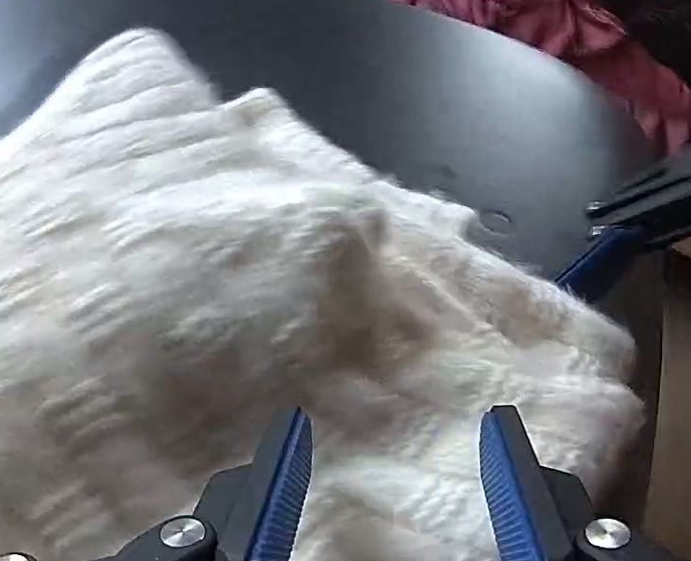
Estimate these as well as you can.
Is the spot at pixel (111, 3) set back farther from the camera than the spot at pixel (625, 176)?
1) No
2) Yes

2)

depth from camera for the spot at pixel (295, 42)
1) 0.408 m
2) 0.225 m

1)

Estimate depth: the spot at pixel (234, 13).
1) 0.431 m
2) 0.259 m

1)

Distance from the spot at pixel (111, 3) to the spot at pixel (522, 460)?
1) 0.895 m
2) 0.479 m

2)

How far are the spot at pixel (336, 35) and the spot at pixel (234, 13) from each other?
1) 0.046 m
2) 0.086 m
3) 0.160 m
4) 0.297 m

2)

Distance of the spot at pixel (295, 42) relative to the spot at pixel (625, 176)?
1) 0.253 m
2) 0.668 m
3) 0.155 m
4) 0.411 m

1)

